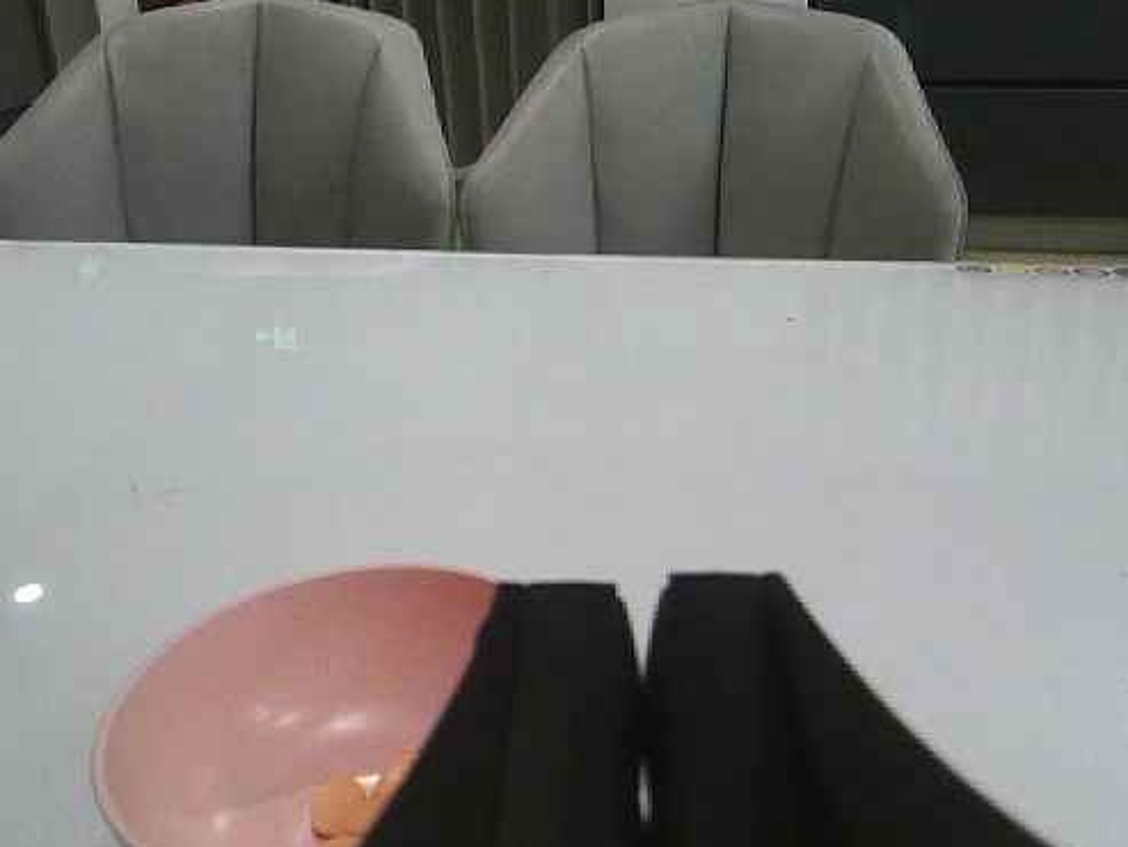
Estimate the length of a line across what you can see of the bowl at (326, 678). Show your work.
Real size: about 7.7 cm
Opposite edges: (173, 638), (371, 774)
Size in pixels = sqrt((371 - 173)^2 + (774 - 638)^2) = 240 px
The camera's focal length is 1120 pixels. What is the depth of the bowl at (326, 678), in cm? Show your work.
Depth = focal length * real size / size in pixels = 1120 * 7.7 / 240 = 35.9 cm
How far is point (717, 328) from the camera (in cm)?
74.6
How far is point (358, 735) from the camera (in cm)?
37.4
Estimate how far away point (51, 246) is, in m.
0.93
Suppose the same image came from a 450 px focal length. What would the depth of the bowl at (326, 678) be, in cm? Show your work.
Depth = focal length * real size / size in pixels = 450 * 7.7 / 240 = 14.4 cm
